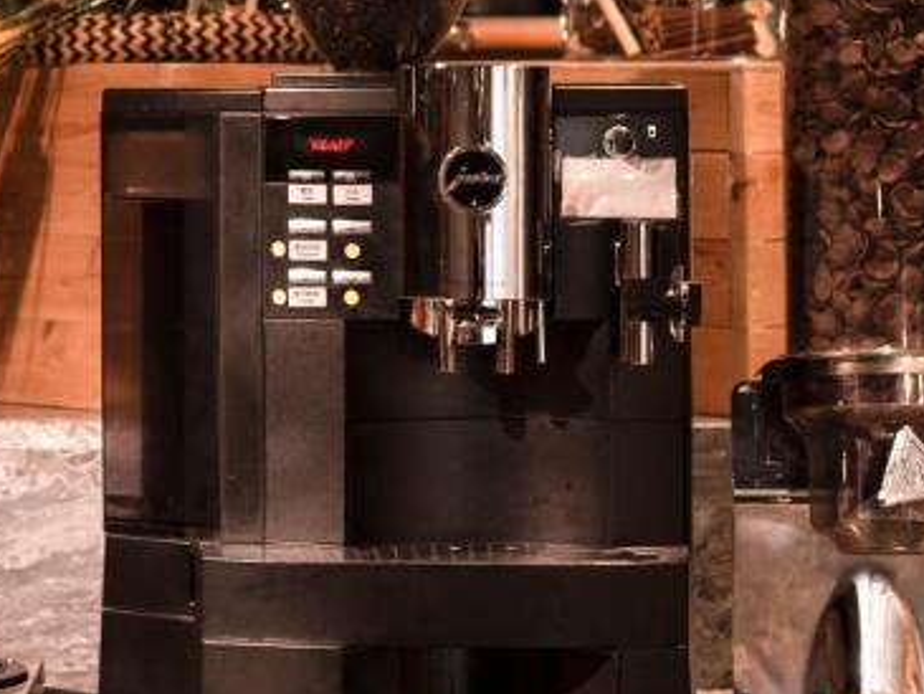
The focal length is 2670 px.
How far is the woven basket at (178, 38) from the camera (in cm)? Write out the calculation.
Edges: (37, 47), (313, 45)
Actual size: about 22.4 cm
Apparent size = sqrt((313 - 37)^2 + (47 - 45)^2) = 276 px
Depth = focal length * actual size / apparent size = 2670 * 22.4 / 276 = 216.7 cm
